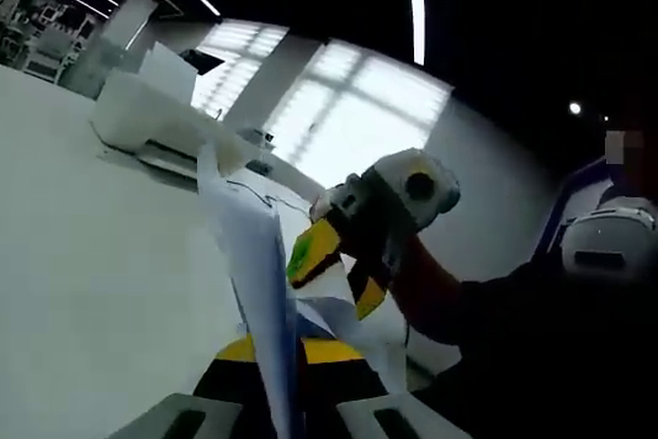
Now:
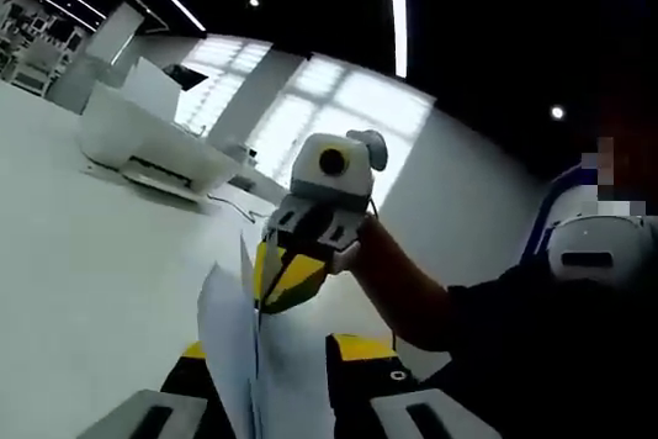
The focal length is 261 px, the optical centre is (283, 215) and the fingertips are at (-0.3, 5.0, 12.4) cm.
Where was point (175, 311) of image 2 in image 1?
[193, 296]
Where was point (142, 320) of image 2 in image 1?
[160, 305]
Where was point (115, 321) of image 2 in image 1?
[132, 307]
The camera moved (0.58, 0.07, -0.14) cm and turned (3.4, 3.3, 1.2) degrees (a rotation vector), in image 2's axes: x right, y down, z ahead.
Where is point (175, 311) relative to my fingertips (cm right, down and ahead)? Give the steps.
Same point in image 1: (193, 296)
Lens distortion: too large to triangulate
Depth by eye ≈ 21.9 cm
Right of the camera ≈ -10.3 cm
Down from the camera ≈ 9.1 cm
Offset = (right, down, depth) - fingertips = (-10.3, 9.1, 21.9) - (-0.3, 5.0, 12.4) = (-10.0, 4.1, 9.5) cm
Between the fingers? no
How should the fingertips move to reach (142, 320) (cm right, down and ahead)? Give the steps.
Same point in image 1: (160, 305)
Lens distortion: too large to triangulate
Depth by eye ≈ 17.8 cm
Right of the camera ≈ -11.6 cm
Down from the camera ≈ 8.6 cm
Offset = (right, down, depth) - fingertips = (-11.6, 8.6, 17.8) - (-0.3, 5.0, 12.4) = (-11.3, 3.6, 5.4) cm
Between the fingers? no
